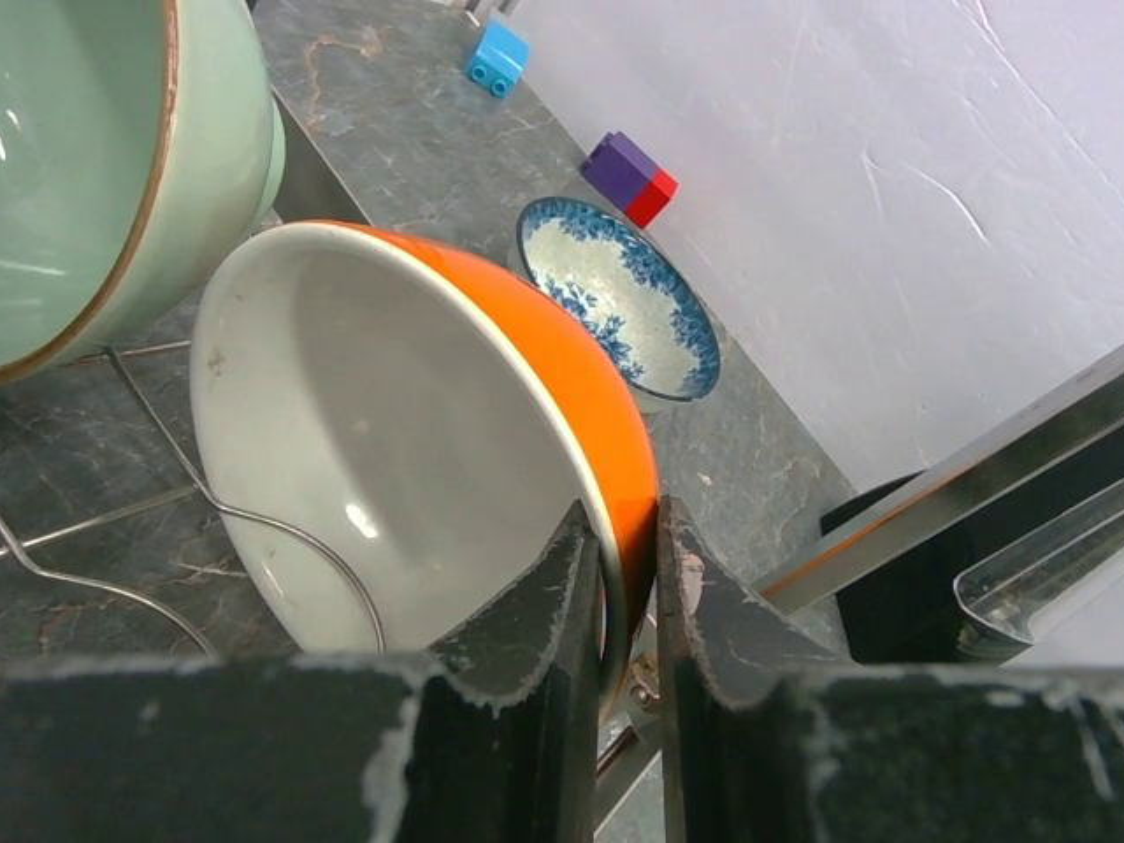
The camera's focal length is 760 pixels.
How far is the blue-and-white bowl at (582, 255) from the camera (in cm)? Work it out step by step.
True size ≈ 12.0 cm
Opposite edges: (534, 203), (707, 394)
Apparent size = √((707 - 534)² + (394 - 203)²) = 258 px
Distance from the camera = focal length · true size / apparent size = 760 · 12.0 / 258 = 35.3 cm
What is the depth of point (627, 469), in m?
0.13
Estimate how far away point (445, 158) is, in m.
0.42
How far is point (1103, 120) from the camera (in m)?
0.44
